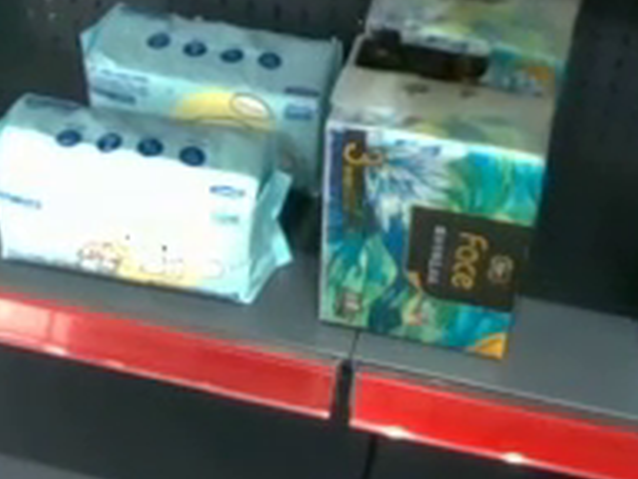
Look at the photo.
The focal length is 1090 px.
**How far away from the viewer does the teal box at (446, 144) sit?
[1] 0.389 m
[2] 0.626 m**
[2] 0.626 m

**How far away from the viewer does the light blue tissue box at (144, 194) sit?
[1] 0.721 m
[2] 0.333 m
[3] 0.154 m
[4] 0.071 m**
[1] 0.721 m

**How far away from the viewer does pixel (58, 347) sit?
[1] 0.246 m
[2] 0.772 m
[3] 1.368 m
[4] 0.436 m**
[2] 0.772 m

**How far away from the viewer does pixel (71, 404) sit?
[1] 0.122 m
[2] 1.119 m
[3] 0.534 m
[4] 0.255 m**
[2] 1.119 m

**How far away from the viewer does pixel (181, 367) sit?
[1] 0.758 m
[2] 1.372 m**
[1] 0.758 m

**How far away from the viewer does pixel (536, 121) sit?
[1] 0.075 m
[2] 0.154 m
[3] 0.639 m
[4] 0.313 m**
[3] 0.639 m

